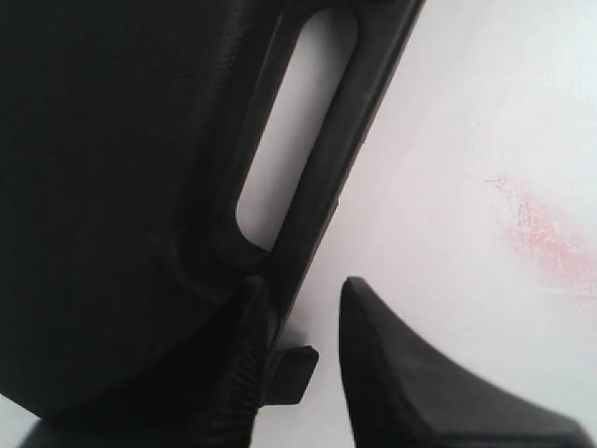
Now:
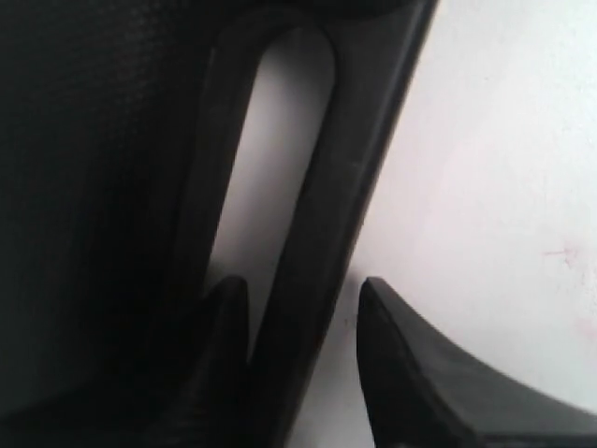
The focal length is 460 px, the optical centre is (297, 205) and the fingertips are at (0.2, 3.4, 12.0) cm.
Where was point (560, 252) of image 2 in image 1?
[494, 181]
